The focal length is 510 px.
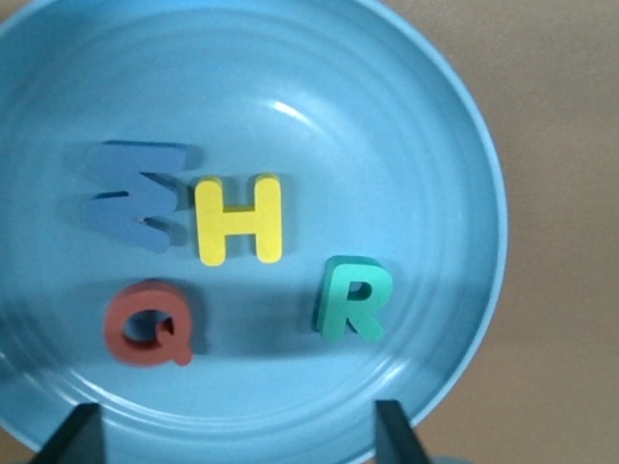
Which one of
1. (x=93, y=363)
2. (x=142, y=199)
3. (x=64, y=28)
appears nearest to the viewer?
(x=64, y=28)

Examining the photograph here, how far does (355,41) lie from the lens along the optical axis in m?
0.161

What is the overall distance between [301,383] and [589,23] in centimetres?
17.1

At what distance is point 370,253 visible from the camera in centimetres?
19.7

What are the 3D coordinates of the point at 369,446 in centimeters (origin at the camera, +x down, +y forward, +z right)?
(8.5, 20.6, 2.3)

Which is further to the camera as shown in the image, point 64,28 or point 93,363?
point 93,363

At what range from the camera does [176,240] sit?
183mm

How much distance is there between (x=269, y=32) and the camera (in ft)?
0.523

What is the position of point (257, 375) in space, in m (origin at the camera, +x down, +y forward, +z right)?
(0.058, 0.208, -0.021)

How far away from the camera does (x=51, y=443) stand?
122 mm

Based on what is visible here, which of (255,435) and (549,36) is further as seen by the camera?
(255,435)

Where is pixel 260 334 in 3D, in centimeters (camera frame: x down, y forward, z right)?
(4.1, 20.3, -2.0)

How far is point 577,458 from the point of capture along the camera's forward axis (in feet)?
0.851

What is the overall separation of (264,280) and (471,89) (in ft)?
0.335

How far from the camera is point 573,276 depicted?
0.221 metres

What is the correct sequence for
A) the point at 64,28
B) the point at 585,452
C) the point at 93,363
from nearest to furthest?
the point at 64,28 < the point at 93,363 < the point at 585,452

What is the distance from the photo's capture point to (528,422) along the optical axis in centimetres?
24.7

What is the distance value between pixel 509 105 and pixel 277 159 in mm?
87

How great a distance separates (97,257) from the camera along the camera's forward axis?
0.593 ft

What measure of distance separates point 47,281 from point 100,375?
4.3cm

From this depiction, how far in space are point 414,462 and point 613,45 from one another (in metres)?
0.161

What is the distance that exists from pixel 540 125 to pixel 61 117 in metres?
0.169

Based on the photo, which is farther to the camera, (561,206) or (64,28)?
(561,206)
